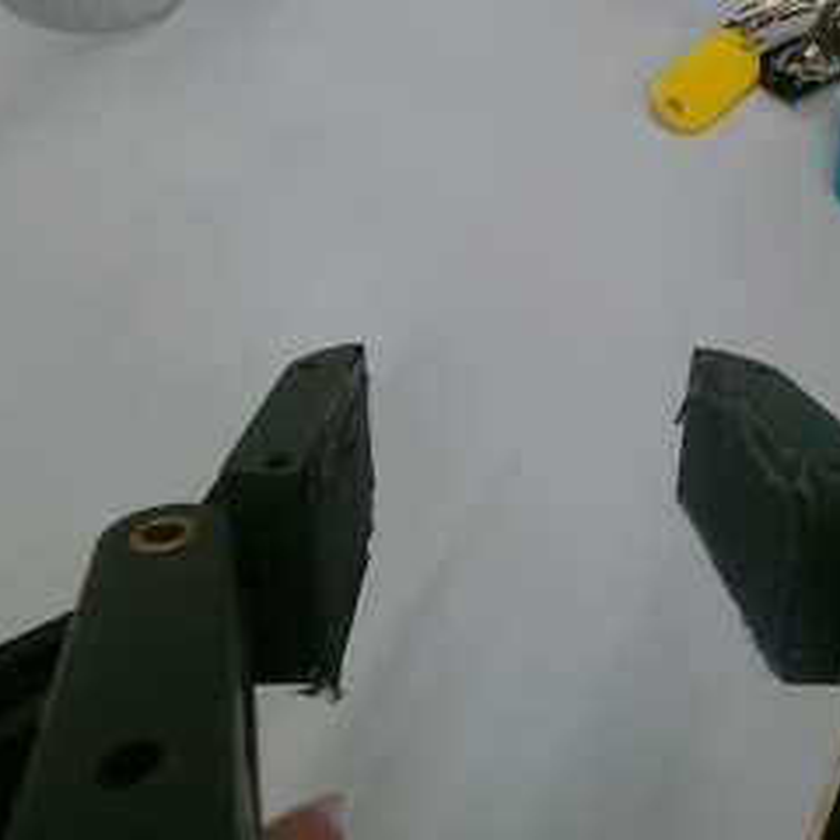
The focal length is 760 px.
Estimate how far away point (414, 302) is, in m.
0.20
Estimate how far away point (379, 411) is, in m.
0.19
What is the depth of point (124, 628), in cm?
6.3
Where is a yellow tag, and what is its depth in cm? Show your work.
Position in the image: (705, 82)
Edge pixels: (682, 55), (727, 109)
Size in pixels = √((727 - 682)² + (109 - 55)²) = 70 px
Actual size ≈ 2.2 cm
Distance = focal length × actual size / size in pixels = 760 × 2.2 / 70 = 23.9 cm
